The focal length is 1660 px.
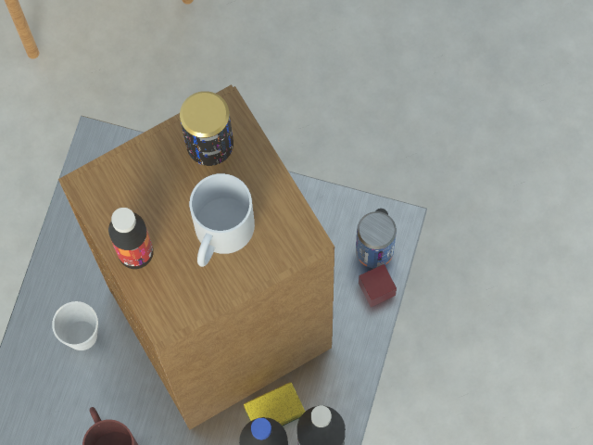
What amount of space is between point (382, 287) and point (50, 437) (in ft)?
2.006

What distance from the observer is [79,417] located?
2801 millimetres

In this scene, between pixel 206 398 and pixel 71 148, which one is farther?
pixel 71 148

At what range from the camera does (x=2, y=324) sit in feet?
11.979

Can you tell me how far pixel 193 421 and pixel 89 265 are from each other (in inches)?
13.50

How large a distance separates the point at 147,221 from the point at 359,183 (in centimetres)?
148.7

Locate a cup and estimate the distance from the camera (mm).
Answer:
[76, 325], 2845 mm

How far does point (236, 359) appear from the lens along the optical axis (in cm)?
252.9

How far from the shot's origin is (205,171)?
2.315m

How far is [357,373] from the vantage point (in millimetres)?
2817

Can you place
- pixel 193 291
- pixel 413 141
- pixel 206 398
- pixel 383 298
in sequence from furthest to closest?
pixel 413 141 > pixel 383 298 > pixel 206 398 > pixel 193 291

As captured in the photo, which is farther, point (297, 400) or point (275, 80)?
point (275, 80)

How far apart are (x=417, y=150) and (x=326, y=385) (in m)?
1.067

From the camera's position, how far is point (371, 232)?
2.765 meters

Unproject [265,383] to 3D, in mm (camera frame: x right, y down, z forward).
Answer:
(-52, 270, 2793)

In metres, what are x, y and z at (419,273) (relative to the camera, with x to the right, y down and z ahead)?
(0.271, 0.114, 3.672)

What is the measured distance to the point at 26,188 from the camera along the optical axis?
12.287 ft

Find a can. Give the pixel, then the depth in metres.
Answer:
[207, 128], 2.204 metres

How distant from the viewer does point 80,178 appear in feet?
7.595
